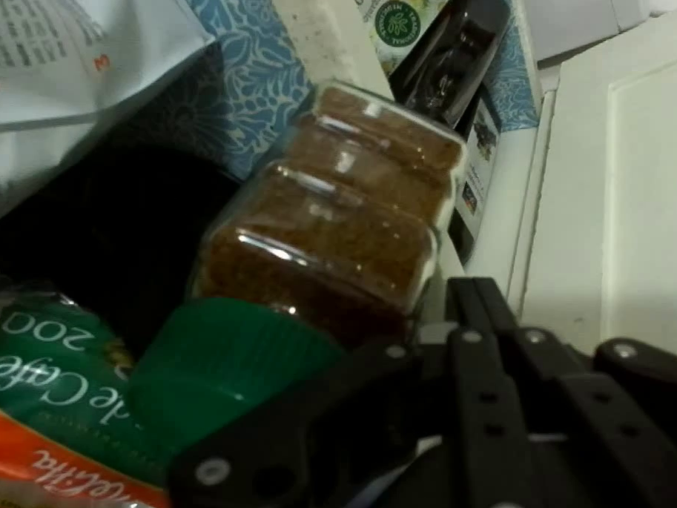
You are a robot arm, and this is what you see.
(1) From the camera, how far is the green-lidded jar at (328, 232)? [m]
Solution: 0.14 metres
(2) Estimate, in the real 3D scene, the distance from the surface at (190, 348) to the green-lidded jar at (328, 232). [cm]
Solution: 4 centimetres
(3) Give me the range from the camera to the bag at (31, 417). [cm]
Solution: 15 centimetres
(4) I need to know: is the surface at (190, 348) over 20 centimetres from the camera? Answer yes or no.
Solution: no
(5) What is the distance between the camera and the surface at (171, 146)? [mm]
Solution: 246 millimetres
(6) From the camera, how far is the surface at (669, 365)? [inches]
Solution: 4 inches
